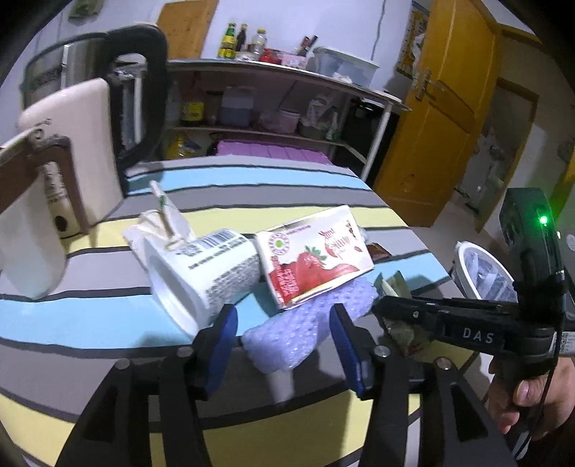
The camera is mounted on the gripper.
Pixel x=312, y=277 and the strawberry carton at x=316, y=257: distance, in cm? 1.4 cm.
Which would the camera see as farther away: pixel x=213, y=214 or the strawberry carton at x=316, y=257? Pixel x=213, y=214.
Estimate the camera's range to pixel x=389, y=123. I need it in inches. 36.1 in.
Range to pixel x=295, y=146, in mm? 1077 mm.
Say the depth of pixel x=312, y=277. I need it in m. 0.138 m.
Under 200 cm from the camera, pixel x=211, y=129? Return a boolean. True
